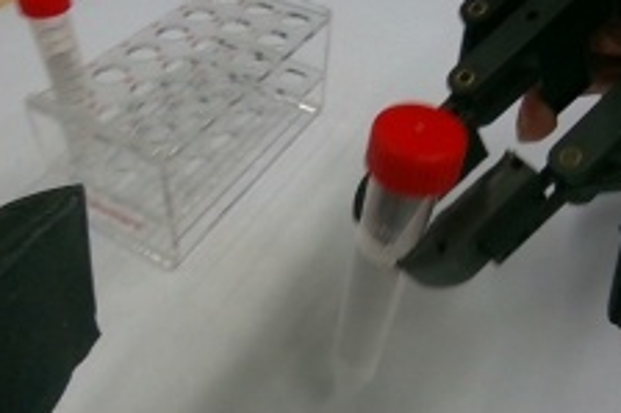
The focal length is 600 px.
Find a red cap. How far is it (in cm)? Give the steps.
Position in the image: (417, 148)
Endpoints: (369, 140), (461, 159)
Size in pixels = √((461 − 369)² + (159 − 140)²) = 94 px
True size ≈ 2.0 cm
Depth = focal length × true size / size in pixels = 600 × 2.0 / 94 = 12.8 cm
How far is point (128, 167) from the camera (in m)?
0.29
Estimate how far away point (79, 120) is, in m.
0.27
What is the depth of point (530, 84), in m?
0.18
